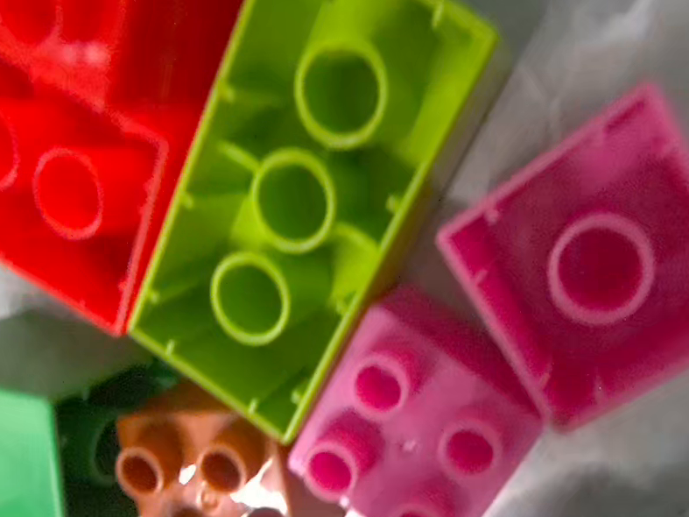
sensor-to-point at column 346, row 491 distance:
9.1 cm.
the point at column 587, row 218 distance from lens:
7.7 cm.
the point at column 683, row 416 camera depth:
9.5 cm.
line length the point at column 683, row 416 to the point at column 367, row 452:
5.6 cm.
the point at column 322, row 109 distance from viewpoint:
9.1 cm.
